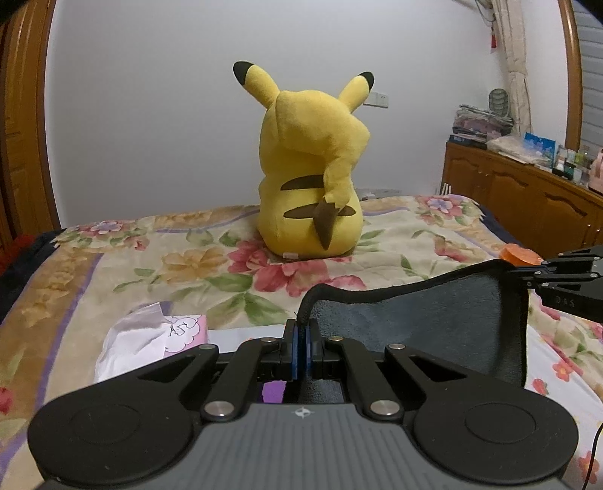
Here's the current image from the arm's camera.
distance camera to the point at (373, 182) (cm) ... 169.3
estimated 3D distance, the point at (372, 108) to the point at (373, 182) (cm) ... 47.3
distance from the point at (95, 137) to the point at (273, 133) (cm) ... 131.5
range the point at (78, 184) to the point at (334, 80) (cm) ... 159.8
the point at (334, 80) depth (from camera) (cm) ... 132.4
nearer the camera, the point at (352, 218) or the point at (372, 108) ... point at (352, 218)
